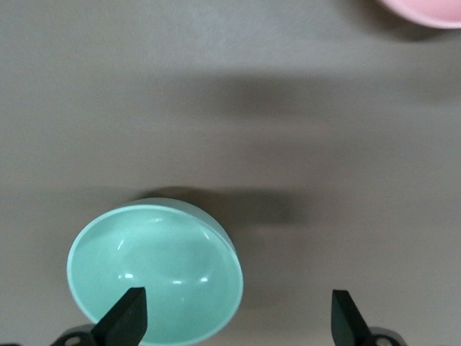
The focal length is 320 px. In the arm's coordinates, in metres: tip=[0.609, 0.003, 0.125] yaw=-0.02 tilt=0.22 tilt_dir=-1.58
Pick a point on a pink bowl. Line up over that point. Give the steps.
Pink bowl: at (432, 5)
Going straight down, the gripper lands at: (248, 202)
Error right in the picture ~ 0.129 m
Error up in the picture ~ 0.153 m
Picture right, in the arm's axes = (cos(yaw), sin(yaw)) = (cos(-0.02), sin(-0.02)) = (1.000, -0.020)
Picture up, in the arm's axes = (-sin(yaw), cos(yaw)) = (0.020, 1.000)
Move = error right * picture right + error up * picture up = 0.129 * (1.000, -0.020) + 0.153 * (0.020, 1.000) = (0.132, 0.150) m
Goal = tip + move = (0.609, 0.003) + (0.132, 0.150) = (0.741, 0.153) m
Distance to move = sqrt(0.132**2 + 0.150**2) = 0.200 m
Already lined up (within 0.02 m)? 0.200 >= 0.02, so no
